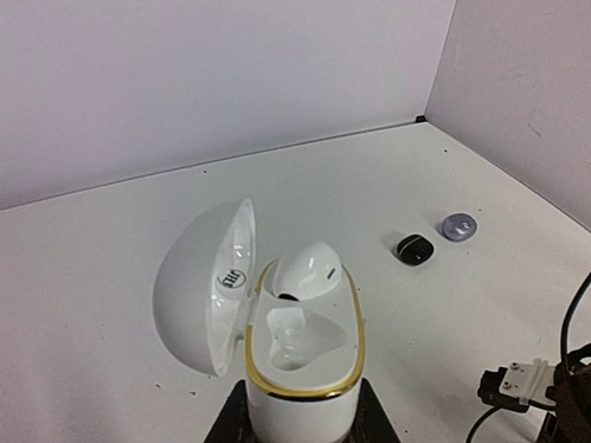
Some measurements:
Query: Give me the range from the camera to pixel 58,183. Answer in a sentence.
Result: Seen from the camera, pixel 58,183 lies at a depth of 567 millimeters.
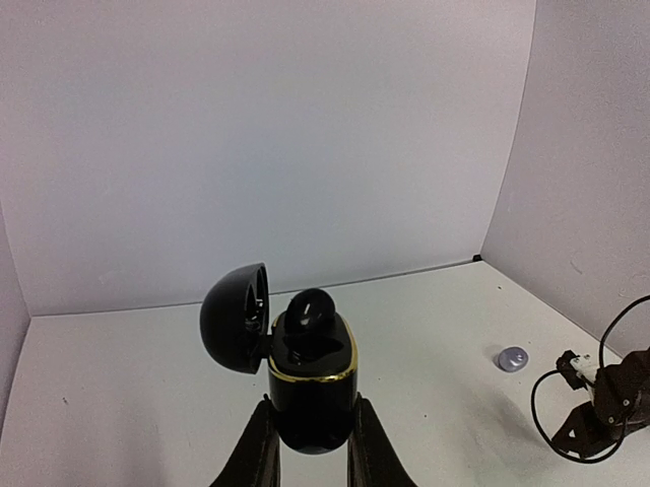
Query: Give me the range from the camera to pixel 135,129. Answer in a sentence.
Result: Seen from the camera, pixel 135,129 lies at a depth of 444 millimeters.
